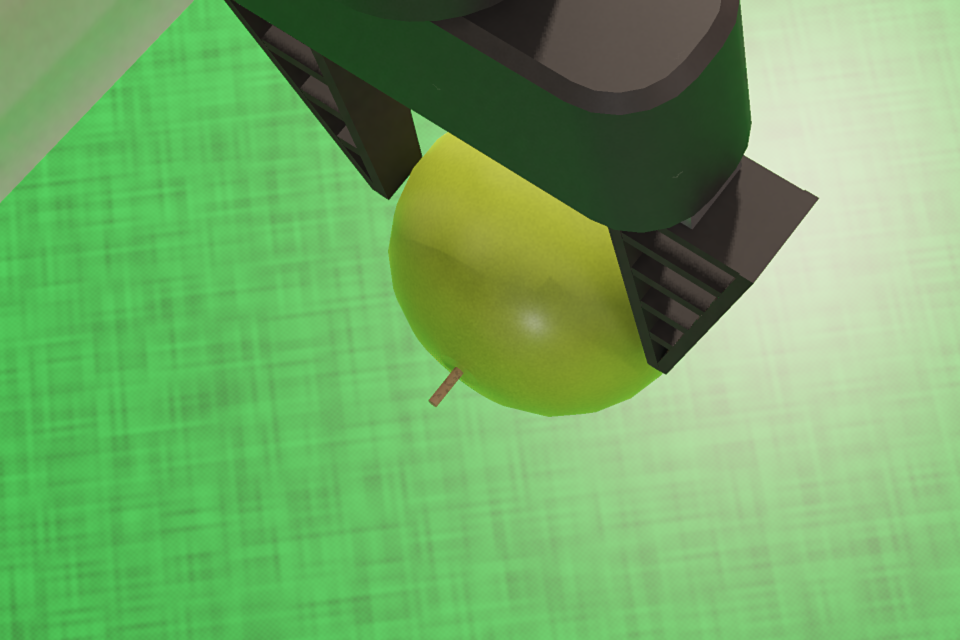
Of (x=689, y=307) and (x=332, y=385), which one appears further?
(x=332, y=385)

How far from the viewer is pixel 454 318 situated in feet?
1.966

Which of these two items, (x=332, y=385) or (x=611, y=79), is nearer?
(x=611, y=79)

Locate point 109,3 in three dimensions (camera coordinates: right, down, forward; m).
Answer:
(-0.040, -0.034, 0.287)

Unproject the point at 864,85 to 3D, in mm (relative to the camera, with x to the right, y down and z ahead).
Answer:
(123, -75, 852)

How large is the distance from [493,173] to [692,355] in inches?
8.92

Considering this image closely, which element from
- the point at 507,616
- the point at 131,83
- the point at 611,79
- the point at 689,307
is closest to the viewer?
the point at 611,79

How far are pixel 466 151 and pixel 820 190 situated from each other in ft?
0.842

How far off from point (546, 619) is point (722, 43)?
1.094 ft

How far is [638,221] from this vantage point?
0.498 m

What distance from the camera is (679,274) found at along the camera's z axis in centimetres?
53.0

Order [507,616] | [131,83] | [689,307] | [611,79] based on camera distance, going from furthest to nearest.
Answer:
1. [131,83]
2. [507,616]
3. [689,307]
4. [611,79]

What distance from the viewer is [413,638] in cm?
76.7

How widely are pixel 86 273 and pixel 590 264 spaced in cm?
28.0

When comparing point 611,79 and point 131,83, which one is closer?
point 611,79

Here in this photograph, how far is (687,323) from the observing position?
0.560 m

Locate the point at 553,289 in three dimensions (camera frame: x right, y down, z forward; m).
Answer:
(0.016, -0.007, 0.588)

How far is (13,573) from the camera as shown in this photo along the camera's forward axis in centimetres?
77.9

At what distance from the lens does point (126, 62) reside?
1.004 ft

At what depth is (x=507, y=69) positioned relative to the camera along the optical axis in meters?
0.470

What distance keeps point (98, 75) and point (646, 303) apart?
0.277 m

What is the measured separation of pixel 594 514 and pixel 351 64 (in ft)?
0.949

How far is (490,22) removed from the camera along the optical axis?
0.470 meters
